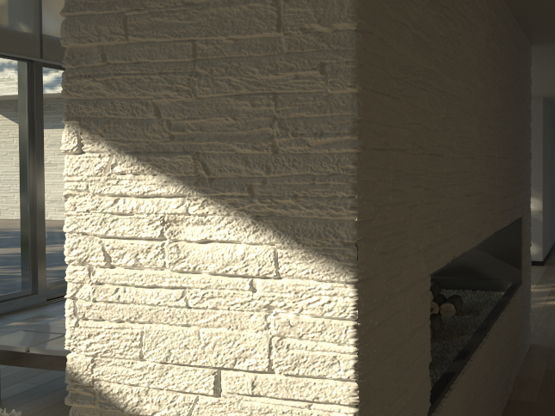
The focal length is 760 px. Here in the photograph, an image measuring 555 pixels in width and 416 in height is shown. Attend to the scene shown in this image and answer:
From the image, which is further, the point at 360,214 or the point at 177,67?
the point at 177,67

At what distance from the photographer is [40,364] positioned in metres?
3.79

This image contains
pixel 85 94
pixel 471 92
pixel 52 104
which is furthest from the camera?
pixel 52 104

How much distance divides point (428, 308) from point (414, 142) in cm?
47

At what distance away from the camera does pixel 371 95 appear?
5.04ft

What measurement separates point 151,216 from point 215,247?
166 mm

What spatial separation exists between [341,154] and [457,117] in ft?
3.49

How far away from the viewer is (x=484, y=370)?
3.02 meters

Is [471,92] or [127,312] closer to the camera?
[127,312]

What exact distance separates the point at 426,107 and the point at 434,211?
299mm

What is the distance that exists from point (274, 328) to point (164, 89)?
550 mm

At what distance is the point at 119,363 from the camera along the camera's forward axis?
67.3 inches

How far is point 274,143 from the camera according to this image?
1534 mm

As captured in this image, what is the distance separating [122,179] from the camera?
66.2 inches

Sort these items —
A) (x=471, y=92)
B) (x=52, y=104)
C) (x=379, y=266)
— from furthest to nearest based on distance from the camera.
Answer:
(x=52, y=104) > (x=471, y=92) > (x=379, y=266)

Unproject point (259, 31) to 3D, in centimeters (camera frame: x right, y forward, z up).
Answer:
(-4, 153, 36)

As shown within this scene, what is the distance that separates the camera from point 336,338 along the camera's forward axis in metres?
1.50

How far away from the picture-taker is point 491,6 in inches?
122

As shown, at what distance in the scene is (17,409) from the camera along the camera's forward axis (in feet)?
12.6

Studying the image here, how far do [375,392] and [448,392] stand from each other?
89cm

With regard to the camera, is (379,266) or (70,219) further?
(70,219)

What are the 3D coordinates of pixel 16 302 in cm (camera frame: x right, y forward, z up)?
(-212, 639, -77)

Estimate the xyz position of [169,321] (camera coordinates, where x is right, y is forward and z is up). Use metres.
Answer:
(-0.23, 1.65, -0.24)
